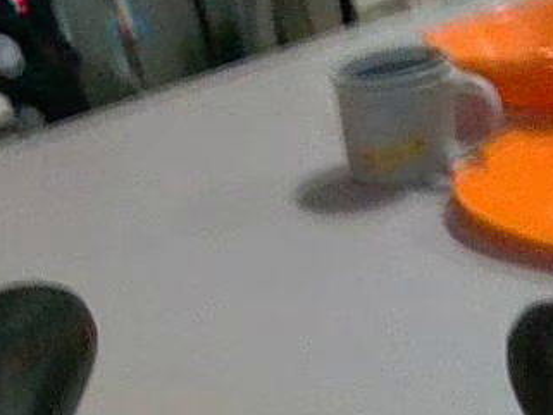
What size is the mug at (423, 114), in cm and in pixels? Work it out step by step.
True size ~ 9.9 cm
Edge pixels: (344, 128), (500, 101)
Size in pixels = sqrt((500 - 344)**2 + (128 - 101)**2) = 158 px
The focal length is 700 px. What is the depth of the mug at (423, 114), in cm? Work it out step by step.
Distance from the camera = focal length * true size / size in pixels = 700 * 9.9 / 158 = 43.9 cm
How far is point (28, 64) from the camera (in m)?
1.021
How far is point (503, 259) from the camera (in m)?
0.374
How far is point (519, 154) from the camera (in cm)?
46.4
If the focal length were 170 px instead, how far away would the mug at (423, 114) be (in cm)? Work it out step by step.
Distance from the camera = focal length * true size / size in pixels = 170 * 9.9 / 158 = 10.7 cm
